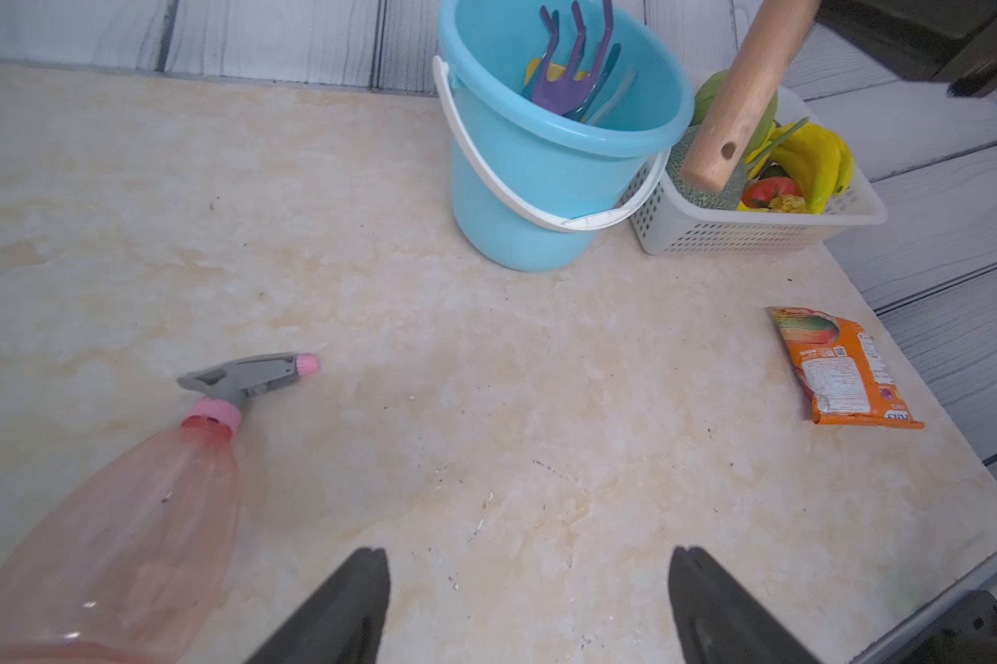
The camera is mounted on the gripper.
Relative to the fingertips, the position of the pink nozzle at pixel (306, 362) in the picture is higher.
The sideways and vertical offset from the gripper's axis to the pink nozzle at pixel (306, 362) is 168 mm left and 67 mm down.
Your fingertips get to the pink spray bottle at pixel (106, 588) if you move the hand 190 mm left, 88 mm down and 48 mm forward.
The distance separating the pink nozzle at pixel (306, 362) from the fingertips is 272 mm.
